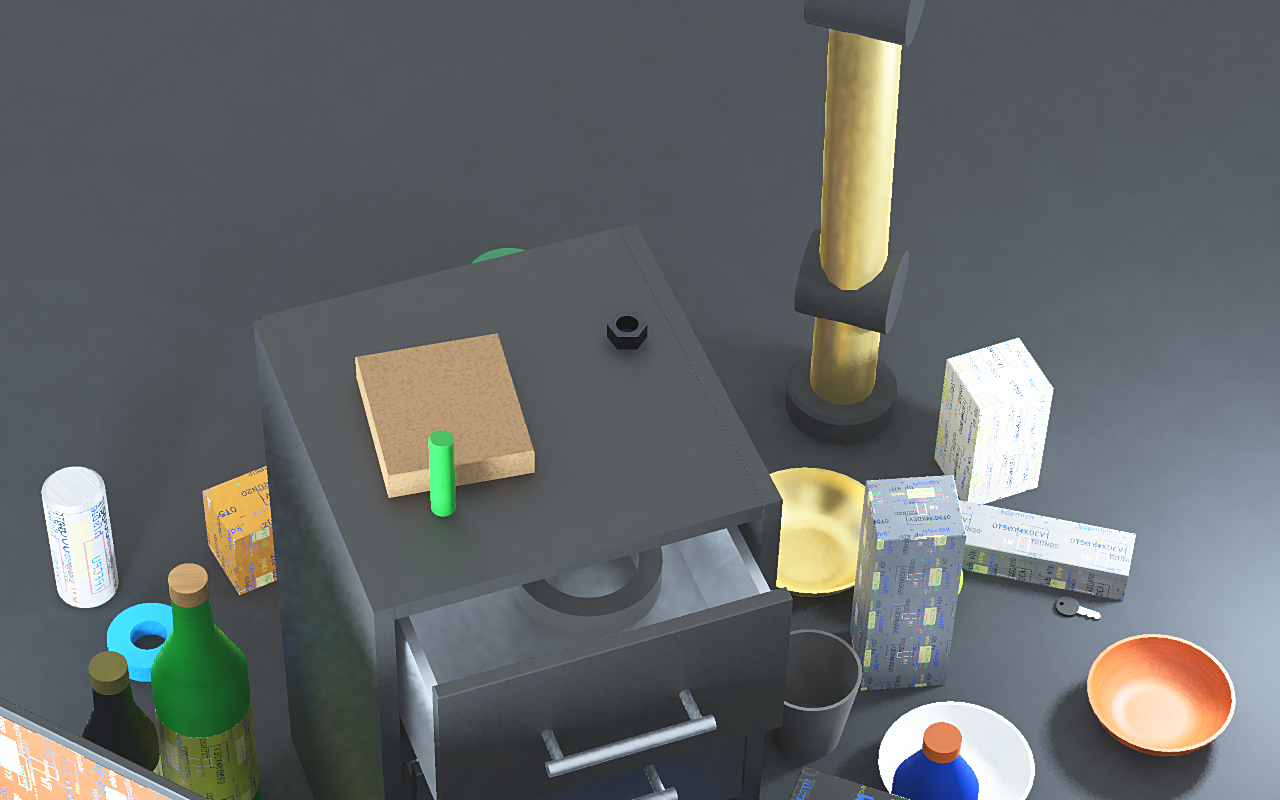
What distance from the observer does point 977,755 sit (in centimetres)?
285.1

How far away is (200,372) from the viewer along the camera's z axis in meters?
3.13

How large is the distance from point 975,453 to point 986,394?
60 millimetres

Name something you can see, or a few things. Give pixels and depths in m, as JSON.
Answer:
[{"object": "box", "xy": [993, 422], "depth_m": 2.963}]

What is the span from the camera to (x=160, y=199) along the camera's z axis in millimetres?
3289

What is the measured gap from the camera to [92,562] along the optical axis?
114.06 inches

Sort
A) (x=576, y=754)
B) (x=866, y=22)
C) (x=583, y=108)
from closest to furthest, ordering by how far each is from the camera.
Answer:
(x=576, y=754) → (x=866, y=22) → (x=583, y=108)

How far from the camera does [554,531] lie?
92.52 inches

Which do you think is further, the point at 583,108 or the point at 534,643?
the point at 583,108

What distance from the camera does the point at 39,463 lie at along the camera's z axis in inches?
120.28

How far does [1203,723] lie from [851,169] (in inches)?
21.96

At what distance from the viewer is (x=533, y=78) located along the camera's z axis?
3.42 m

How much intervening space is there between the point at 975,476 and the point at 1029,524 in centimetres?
6.7

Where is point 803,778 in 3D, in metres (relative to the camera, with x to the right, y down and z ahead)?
(0.125, 0.290, 2.590)

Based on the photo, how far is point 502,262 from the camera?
252.7 centimetres

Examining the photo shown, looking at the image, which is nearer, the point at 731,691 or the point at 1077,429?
the point at 731,691

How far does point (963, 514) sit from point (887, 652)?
185 mm

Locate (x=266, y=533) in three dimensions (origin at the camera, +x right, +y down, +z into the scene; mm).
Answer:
(-322, 115, 2917)
